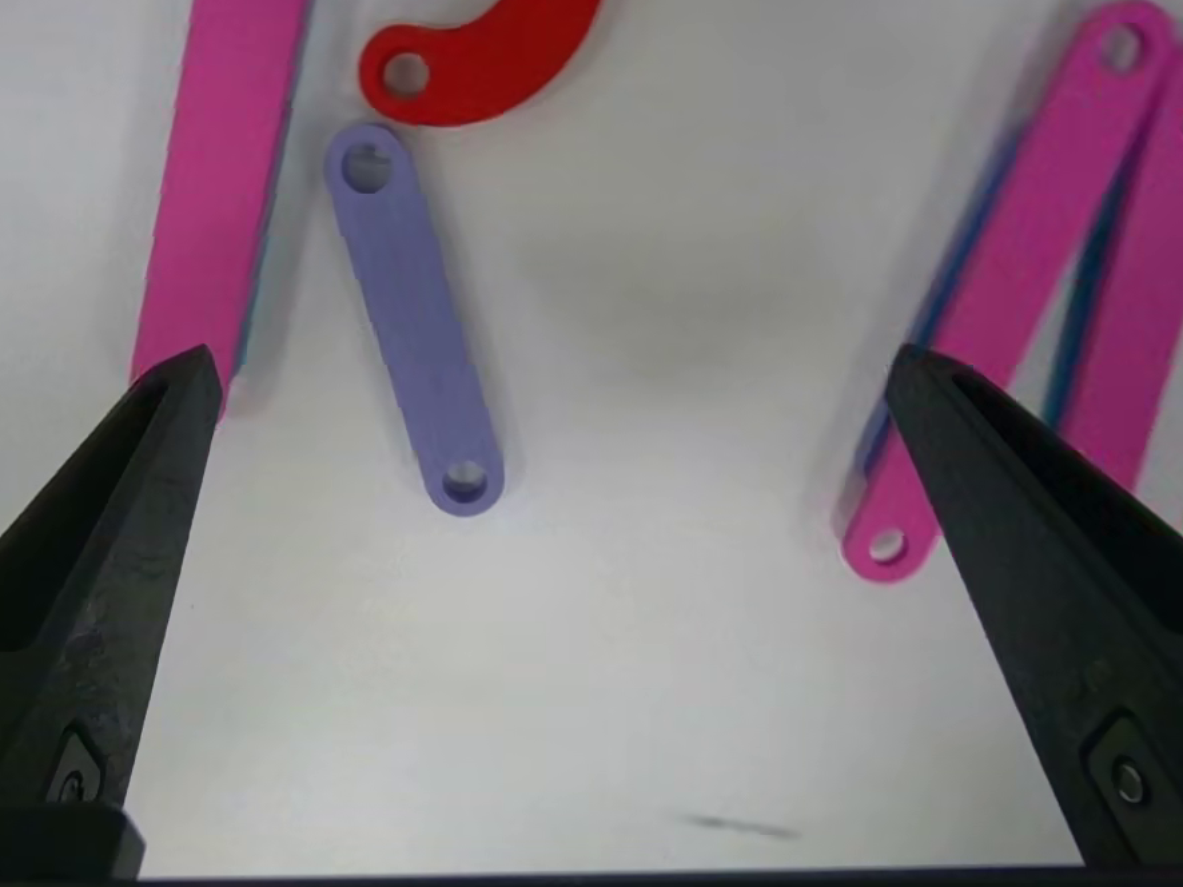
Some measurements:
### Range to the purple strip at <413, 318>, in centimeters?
Depth: 18.5 cm.

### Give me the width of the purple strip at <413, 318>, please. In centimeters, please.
My estimate is 1.9 cm.

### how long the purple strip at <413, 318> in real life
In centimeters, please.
It measures roughly 8.8 cm.

